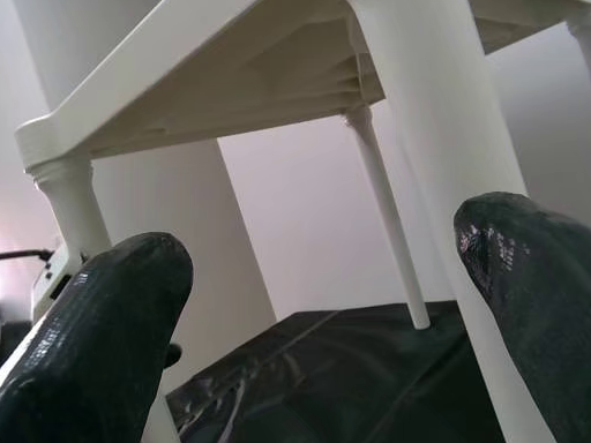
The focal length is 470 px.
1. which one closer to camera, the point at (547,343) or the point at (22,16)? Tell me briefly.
The point at (547,343) is in front.
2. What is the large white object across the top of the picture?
It is a white table or similar piece of furniture, seen from below.
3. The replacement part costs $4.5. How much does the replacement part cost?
$4.5
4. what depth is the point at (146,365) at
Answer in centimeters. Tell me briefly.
The depth is 7.7 cm.
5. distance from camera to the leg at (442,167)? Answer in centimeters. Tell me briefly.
Looks like 16.0 cm.
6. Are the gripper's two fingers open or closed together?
Open, spread apart
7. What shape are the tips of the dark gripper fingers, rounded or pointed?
Rounded
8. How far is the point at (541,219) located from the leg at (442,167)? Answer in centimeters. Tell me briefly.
Best guess: 8.3 cm.
